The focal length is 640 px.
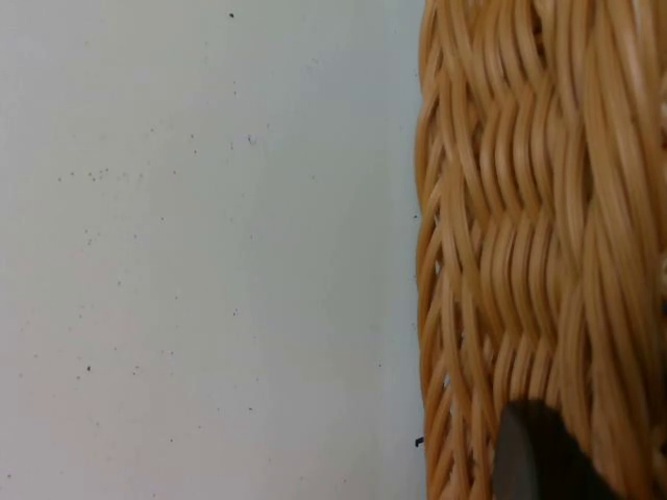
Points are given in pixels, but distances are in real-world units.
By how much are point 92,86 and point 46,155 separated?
2.8 cm

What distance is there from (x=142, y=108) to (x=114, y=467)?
4.83 inches

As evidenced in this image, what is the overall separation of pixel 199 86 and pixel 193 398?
0.113 m

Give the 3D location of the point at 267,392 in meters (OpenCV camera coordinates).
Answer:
(-0.027, 0.050, 0.243)

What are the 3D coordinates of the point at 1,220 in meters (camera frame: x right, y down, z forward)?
(-0.103, -0.013, 0.197)

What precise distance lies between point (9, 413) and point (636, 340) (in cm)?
18.0

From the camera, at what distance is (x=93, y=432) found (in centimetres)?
21.3

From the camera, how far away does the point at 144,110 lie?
0.734 feet

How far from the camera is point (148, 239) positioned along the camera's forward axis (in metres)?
0.224

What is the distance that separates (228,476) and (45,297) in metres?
0.091

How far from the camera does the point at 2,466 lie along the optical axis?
0.647 ft

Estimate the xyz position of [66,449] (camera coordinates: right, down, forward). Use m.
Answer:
(-0.088, 0.061, 0.208)

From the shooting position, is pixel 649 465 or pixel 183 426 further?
pixel 183 426

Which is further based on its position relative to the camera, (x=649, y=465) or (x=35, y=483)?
(x=35, y=483)

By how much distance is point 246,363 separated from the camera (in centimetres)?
24.1

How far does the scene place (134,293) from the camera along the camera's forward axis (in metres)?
0.221

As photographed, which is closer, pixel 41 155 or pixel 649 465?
pixel 649 465

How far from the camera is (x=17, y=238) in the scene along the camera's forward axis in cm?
20.0

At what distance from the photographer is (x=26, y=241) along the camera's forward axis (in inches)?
7.93

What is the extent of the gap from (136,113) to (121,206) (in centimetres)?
3.3

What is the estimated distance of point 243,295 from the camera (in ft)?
0.794
